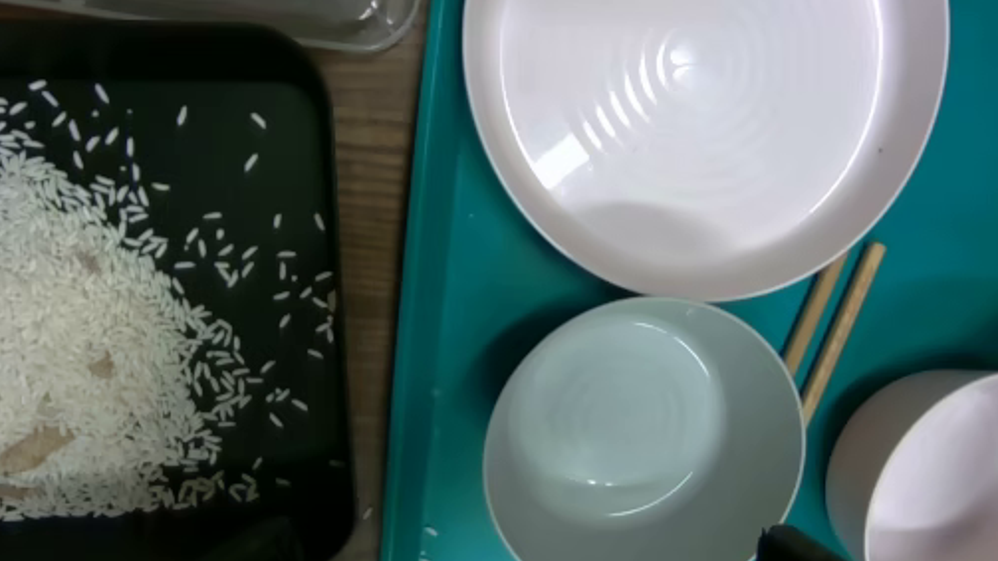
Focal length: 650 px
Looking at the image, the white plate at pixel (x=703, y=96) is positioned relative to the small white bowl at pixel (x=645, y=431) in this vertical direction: up.
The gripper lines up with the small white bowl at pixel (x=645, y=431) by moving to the right.
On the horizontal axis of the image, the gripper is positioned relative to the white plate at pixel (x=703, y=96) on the left.
